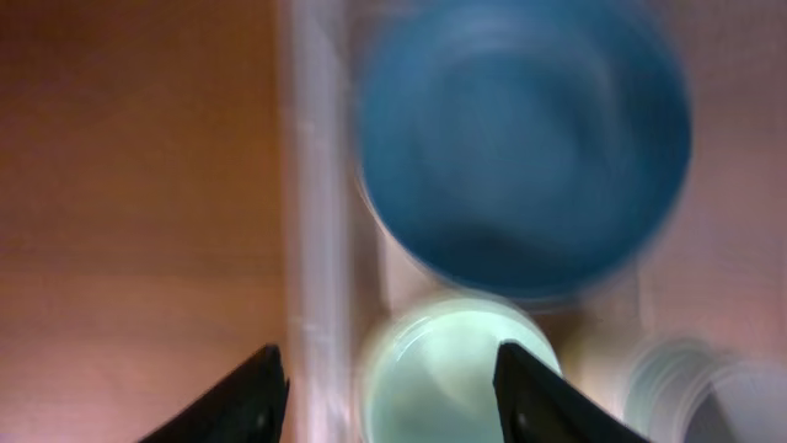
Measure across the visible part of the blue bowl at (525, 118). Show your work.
Actual size ≈ 20.4 cm
Edges: (360, 150), (689, 150)
Size in the image = 689 - 360 = 329 px
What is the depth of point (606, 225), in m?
0.258
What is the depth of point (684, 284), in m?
0.322
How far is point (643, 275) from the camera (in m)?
0.318
